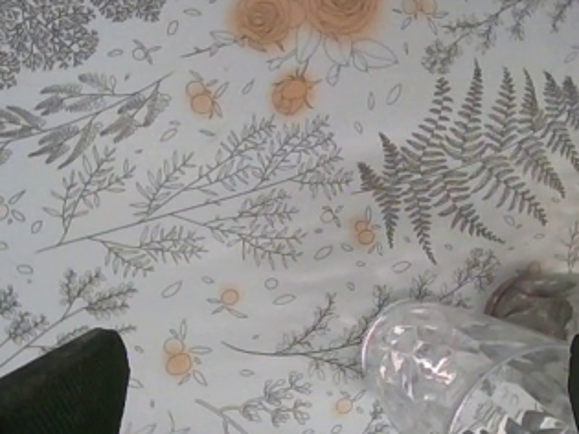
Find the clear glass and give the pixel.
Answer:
[493, 422]

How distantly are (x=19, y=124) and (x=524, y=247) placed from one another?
27.5 centimetres

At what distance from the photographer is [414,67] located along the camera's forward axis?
38.3 centimetres

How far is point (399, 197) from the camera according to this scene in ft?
1.272

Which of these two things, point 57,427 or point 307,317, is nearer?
point 57,427

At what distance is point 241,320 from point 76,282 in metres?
0.084

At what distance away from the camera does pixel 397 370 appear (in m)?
0.321

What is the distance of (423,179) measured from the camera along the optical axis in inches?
15.34

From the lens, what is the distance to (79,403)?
0.411 ft

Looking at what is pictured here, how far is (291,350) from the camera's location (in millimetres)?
382

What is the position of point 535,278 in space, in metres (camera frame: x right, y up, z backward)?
(0.138, -0.034, -0.392)

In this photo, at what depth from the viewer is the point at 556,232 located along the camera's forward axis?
0.412 metres

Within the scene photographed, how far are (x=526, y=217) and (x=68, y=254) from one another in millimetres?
248

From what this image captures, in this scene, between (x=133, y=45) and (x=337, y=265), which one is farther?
(x=337, y=265)

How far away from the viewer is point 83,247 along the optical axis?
0.353m

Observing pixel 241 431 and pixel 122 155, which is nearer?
pixel 122 155

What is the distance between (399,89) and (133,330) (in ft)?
0.607

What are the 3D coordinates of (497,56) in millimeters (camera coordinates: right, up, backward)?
(114, 88, -393)
